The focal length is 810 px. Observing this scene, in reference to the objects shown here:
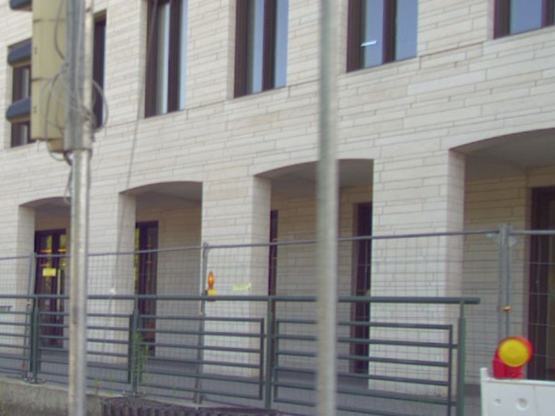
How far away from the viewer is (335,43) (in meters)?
2.52

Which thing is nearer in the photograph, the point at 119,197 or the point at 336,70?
the point at 336,70

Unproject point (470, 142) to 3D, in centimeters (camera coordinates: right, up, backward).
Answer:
(269, 88, -1300)

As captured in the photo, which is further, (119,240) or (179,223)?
(179,223)

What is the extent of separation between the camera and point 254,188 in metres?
15.3

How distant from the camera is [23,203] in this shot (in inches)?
756

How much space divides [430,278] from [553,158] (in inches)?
129

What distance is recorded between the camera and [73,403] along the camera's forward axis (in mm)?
10014

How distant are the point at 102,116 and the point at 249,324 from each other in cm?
1172

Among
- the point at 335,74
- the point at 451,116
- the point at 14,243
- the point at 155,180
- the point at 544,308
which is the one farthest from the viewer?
the point at 14,243

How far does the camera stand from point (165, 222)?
2036 centimetres

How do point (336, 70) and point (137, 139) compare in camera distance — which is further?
point (137, 139)

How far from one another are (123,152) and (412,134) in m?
6.50

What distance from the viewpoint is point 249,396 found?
11862mm

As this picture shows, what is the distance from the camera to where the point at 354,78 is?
254 centimetres

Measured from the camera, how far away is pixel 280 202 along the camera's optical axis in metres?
18.3

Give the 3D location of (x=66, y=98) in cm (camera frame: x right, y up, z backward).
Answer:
(-88, 46, -338)

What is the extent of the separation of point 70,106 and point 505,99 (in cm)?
1012

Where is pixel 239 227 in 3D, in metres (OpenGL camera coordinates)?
(-0.73, -0.34, -15.31)

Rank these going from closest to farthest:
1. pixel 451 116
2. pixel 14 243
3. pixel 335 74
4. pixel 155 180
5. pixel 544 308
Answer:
pixel 335 74
pixel 451 116
pixel 544 308
pixel 155 180
pixel 14 243

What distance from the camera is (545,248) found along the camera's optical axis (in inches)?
610

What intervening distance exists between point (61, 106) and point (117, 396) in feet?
26.2

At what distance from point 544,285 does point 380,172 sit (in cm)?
389
